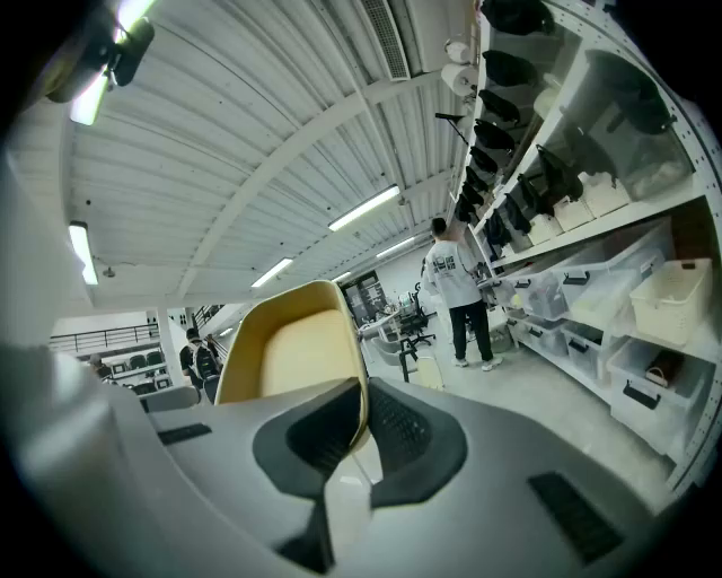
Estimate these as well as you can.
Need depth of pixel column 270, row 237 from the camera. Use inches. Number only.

108.4

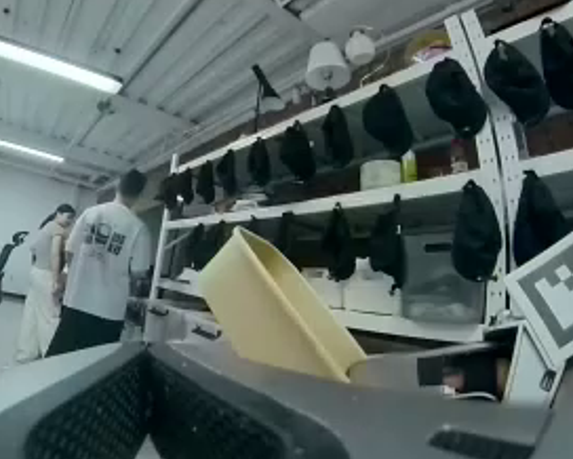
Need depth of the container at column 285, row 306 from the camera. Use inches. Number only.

6.8

